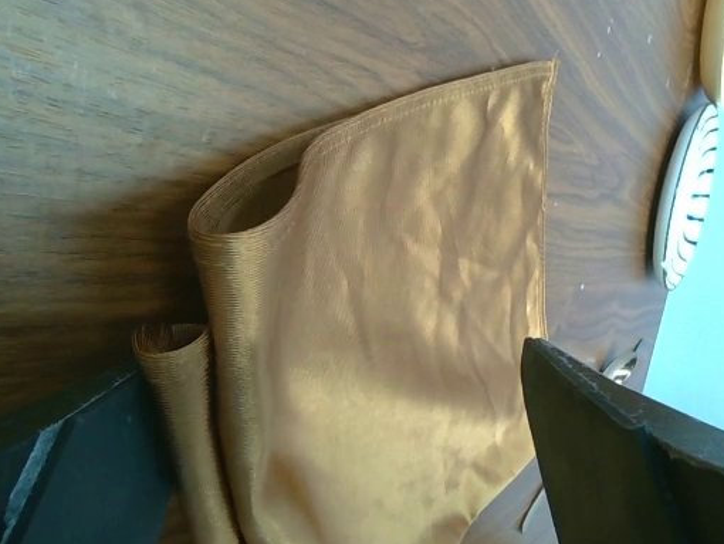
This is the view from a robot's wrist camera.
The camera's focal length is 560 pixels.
range offset the spot at (452, 189) behind the spot at (251, 340) (centimetres): 9.0
depth at the spot at (77, 499) (centimetres): 9.3
the spot at (40, 7) range from camera (centimetres): 10.9
spatial distance the spot at (452, 189) to the spot at (378, 114) (centimetres): 6.3
the spot at (251, 340) ↔ the spot at (646, 16) distance (centimetres): 39.5
Euclidean the spot at (40, 7)–the spot at (420, 352) (centimetres): 18.7
the spot at (420, 352) distance to camera (centimetres): 24.8
